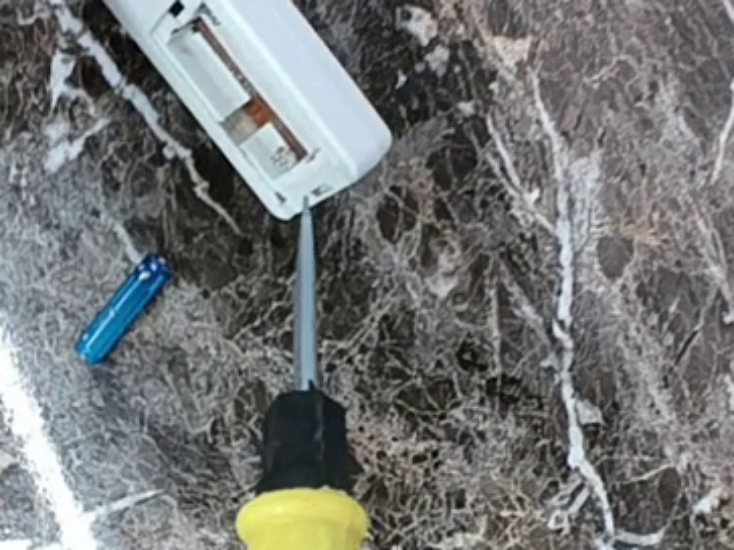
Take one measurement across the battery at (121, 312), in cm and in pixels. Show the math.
Real size ~ 4.4 cm
Opposite edges: (84, 358), (165, 260)
Size in pixels = sqrt((165 - 84)**2 + (358 - 260)**2) = 127 px
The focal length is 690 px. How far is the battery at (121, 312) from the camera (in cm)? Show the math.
Depth = focal length * real size / size in pixels = 690 * 4.4 / 127 = 23.9 cm
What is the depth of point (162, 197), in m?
0.235
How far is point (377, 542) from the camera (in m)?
0.238
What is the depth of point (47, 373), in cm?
23.4
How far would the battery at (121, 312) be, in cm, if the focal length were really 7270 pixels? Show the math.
Depth = focal length * real size / size in pixels = 7270 * 4.4 / 127 = 251.9 cm
